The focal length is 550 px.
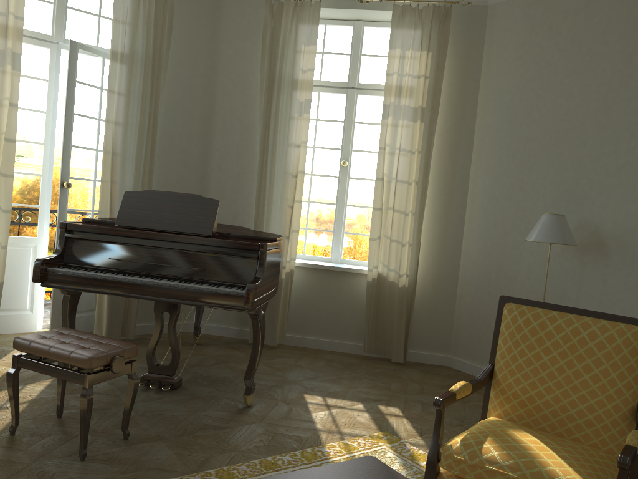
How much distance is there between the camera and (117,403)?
3.68m

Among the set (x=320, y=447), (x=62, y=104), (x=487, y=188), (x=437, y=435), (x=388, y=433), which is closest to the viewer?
(x=437, y=435)

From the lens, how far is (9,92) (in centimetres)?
455

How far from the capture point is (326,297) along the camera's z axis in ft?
18.4

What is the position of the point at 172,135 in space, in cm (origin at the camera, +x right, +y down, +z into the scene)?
(-146, -104, 551)

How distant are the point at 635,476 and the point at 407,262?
10.3ft

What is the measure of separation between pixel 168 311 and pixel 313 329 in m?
1.94

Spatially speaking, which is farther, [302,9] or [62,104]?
[62,104]

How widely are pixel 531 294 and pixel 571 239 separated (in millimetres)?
769

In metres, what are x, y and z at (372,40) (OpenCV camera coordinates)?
(0.56, -2.06, 5.74)

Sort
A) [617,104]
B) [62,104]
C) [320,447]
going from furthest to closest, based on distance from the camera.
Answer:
[62,104] > [617,104] > [320,447]

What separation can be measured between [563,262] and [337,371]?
212cm

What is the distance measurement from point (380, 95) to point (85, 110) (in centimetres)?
288

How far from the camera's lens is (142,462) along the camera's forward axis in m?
2.92

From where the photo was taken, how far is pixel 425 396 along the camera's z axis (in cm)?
443

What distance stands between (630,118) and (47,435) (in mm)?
4500

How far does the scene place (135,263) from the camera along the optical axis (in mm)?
3804

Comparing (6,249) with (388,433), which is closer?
(388,433)

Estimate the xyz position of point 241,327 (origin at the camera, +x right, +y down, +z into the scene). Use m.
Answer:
(-0.81, 0.91, 5.75)

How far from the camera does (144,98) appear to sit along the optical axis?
5133 millimetres

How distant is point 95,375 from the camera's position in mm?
2877

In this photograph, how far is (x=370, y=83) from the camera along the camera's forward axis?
18.9 ft
